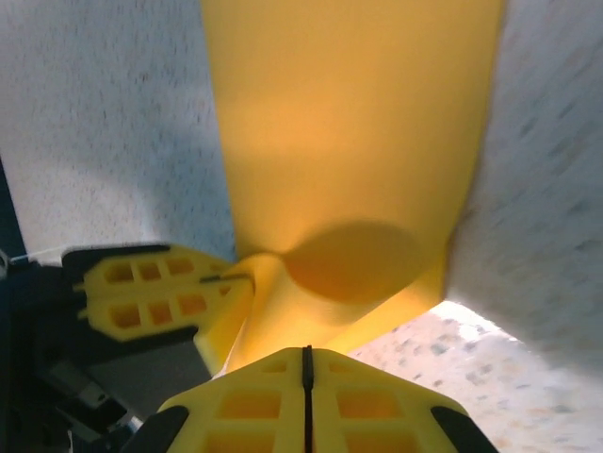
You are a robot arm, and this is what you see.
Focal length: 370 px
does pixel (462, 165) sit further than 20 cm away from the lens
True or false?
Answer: false
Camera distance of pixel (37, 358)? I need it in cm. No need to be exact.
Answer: 11 cm or so.
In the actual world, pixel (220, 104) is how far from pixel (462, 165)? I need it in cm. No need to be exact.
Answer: 10 cm
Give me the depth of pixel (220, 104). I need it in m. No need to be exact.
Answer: About 0.15 m.
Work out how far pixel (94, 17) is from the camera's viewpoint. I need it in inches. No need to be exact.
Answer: Maybe 8 in.
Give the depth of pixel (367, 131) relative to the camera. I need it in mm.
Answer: Pixel (367, 131) sits about 108 mm away.
